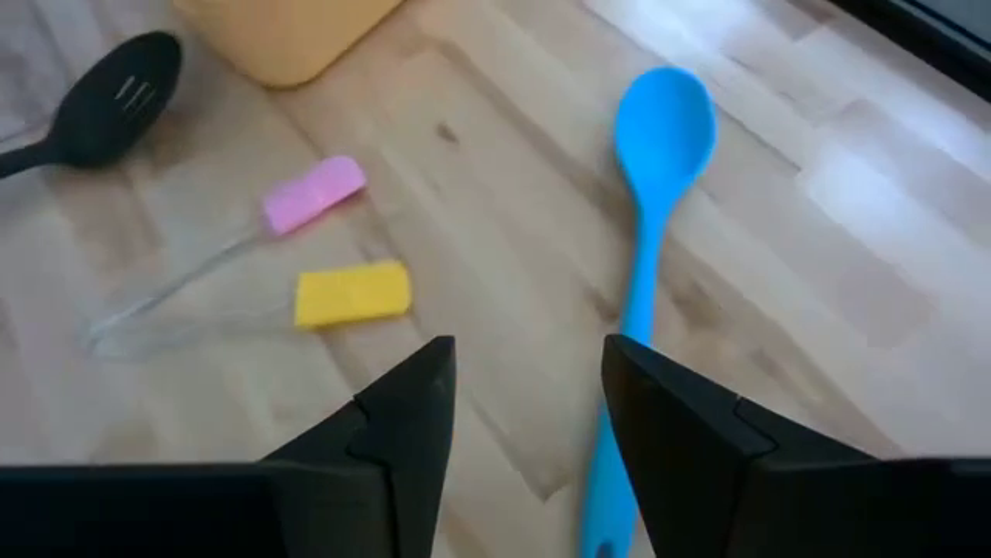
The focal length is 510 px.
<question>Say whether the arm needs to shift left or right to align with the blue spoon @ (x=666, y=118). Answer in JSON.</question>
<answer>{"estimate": "right"}</answer>
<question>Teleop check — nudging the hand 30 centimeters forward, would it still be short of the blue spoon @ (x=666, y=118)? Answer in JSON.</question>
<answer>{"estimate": false}</answer>
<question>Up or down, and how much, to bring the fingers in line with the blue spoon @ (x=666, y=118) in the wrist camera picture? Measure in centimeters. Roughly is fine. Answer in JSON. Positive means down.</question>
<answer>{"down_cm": -4}</answer>
